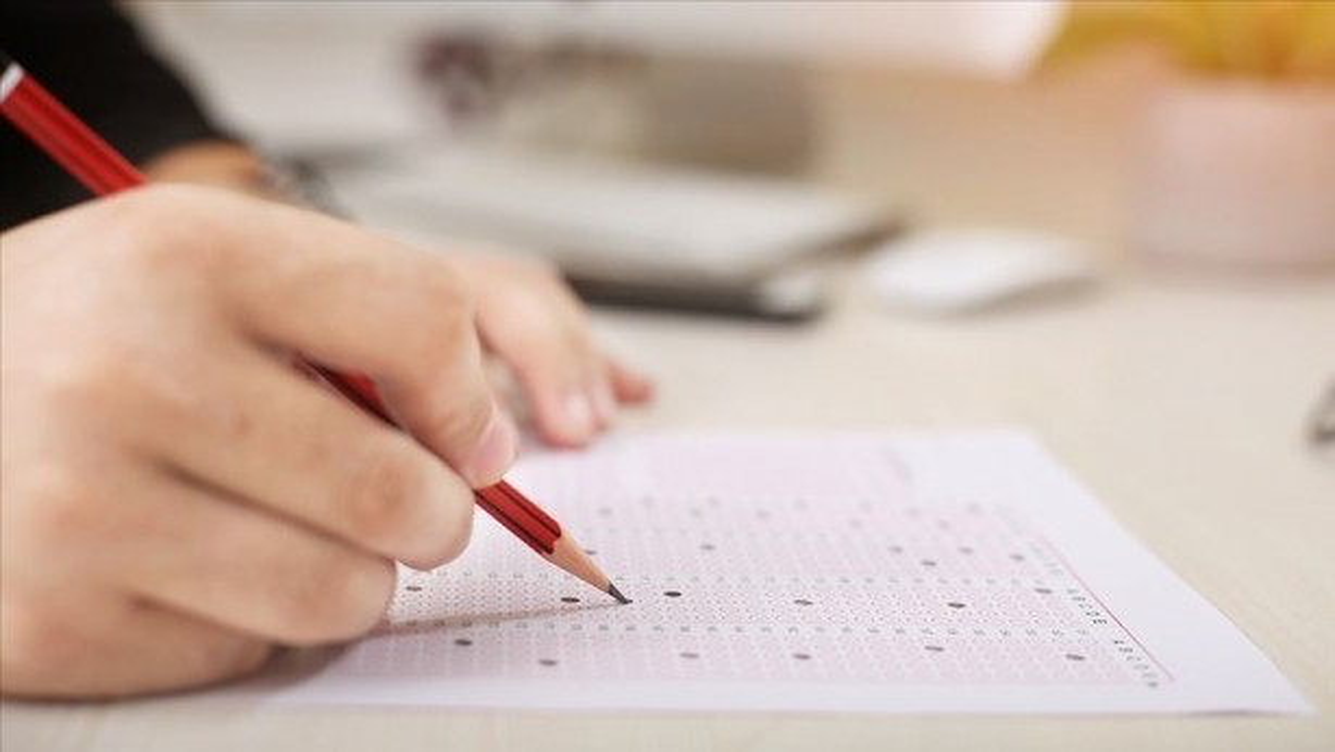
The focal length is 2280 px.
### depth of the pink answer sheet at 807,596
Answer in millimetres. No need to be exact. Leave out the unit.
466

